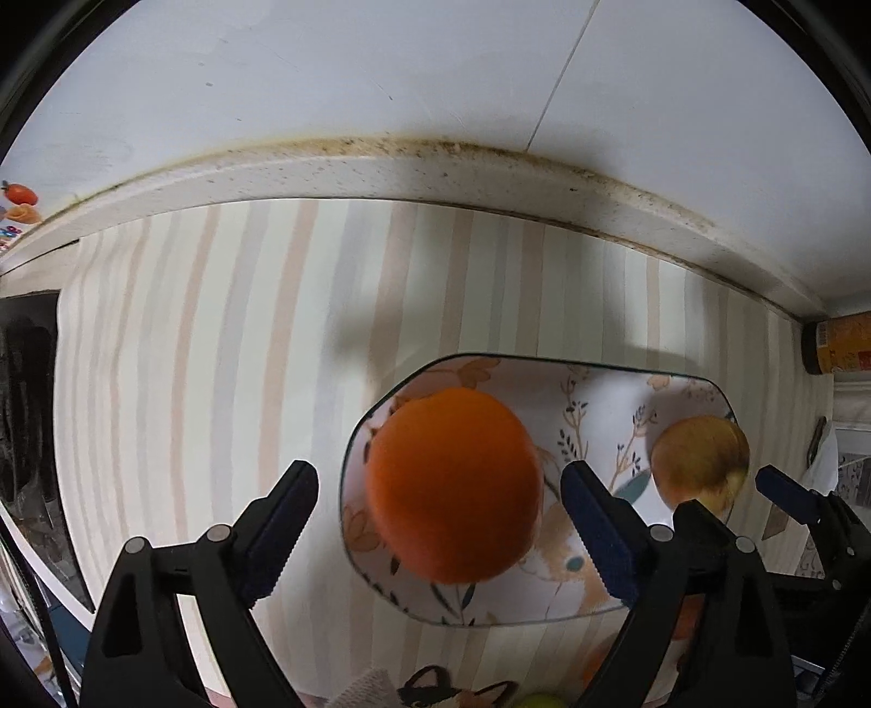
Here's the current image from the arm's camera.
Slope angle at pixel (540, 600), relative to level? 44°
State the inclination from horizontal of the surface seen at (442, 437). 30°
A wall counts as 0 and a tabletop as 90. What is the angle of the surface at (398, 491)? 64°
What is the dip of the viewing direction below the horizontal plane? 84°
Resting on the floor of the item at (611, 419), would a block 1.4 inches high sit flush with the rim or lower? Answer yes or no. no
